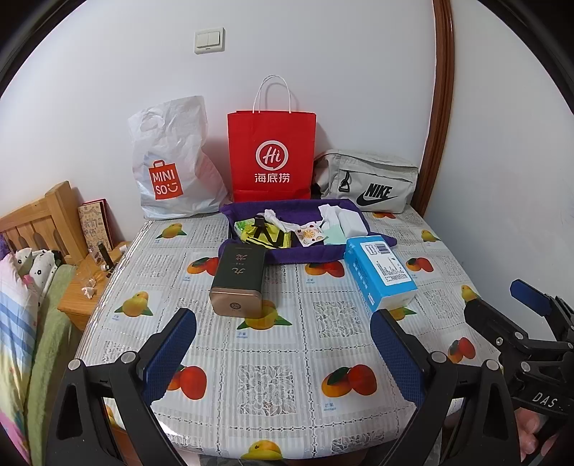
Give me the range from the camera to the spot at pixel [343, 83]. -> Somewhere near 52.8 centimetres.
What's the 3D distance the spot at pixel [302, 384] to the worktop near [287, 358]? -> The distance is about 4.7 centimetres.
What's the range from the camera to the spot at pixel [199, 329]? -> 32.4 centimetres, roughly.
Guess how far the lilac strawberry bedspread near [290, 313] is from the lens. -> I can't see the lilac strawberry bedspread here.
I want to know how far the tape measure near [502, 165] is from the camera. -> This photo doesn't show any tape measure.
